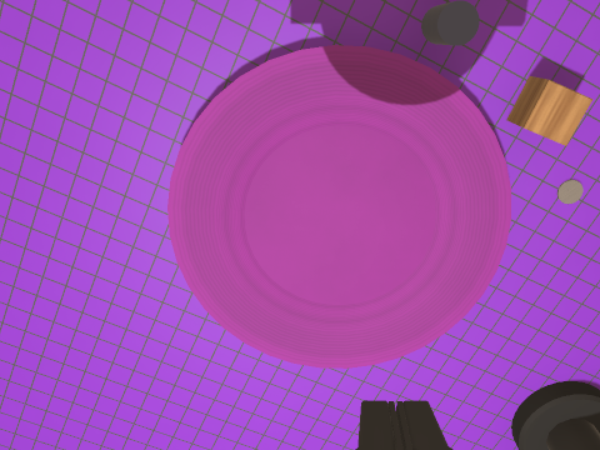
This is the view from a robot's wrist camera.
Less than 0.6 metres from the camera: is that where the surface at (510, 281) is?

yes

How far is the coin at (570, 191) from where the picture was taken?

0.352 metres, roughly.

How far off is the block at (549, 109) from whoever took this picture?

0.302 metres or so.

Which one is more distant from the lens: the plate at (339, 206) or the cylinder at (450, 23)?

The plate is farther.

